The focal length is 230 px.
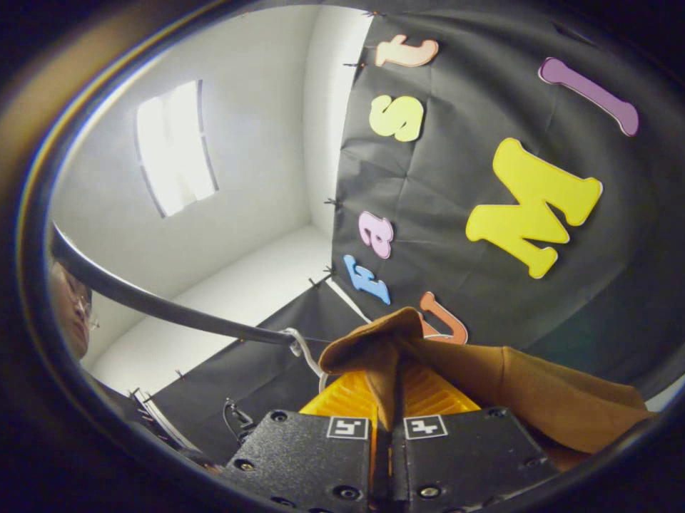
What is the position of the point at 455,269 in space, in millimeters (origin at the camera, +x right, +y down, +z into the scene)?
(366, 49, 679)

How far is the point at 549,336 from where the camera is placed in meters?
0.42

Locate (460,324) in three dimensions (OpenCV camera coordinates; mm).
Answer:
(426, 289, 728)

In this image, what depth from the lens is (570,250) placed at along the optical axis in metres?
0.33

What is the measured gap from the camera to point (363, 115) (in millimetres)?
801

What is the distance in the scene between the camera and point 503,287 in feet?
1.75

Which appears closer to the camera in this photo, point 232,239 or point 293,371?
point 293,371

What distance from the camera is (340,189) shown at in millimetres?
1182

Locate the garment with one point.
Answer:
(499, 385)

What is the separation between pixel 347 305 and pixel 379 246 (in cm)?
59.7

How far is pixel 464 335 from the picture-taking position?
0.72 meters

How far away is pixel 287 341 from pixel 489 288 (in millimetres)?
599

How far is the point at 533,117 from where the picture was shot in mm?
286

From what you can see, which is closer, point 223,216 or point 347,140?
point 347,140

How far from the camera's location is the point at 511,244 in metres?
0.47

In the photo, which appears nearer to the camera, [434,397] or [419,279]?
[434,397]

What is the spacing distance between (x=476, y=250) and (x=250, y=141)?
7.902 ft

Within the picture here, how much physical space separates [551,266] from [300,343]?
1.916ft
